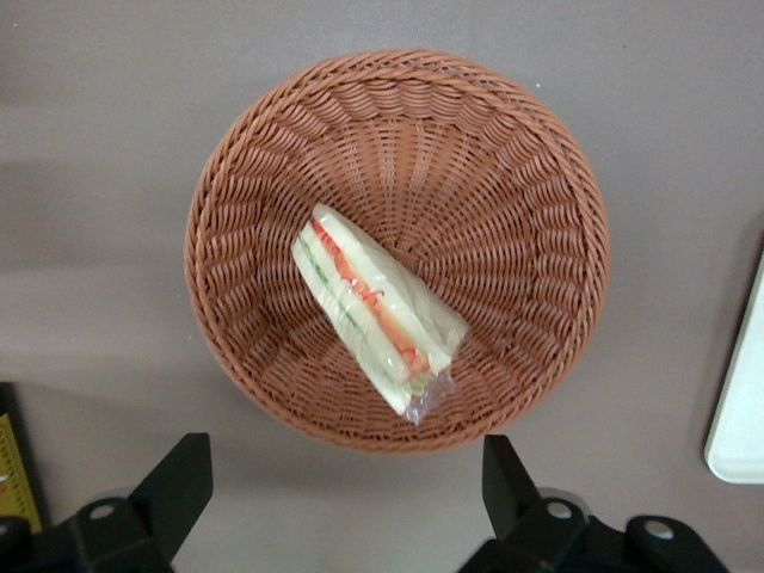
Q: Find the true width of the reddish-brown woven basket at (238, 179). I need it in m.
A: Approx. 0.287 metres
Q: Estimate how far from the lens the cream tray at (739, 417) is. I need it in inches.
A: Approx. 16.5 inches
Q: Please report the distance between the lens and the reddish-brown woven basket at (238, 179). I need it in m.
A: Approx. 0.313 metres
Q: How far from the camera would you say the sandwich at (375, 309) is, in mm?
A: Approx. 285 millimetres
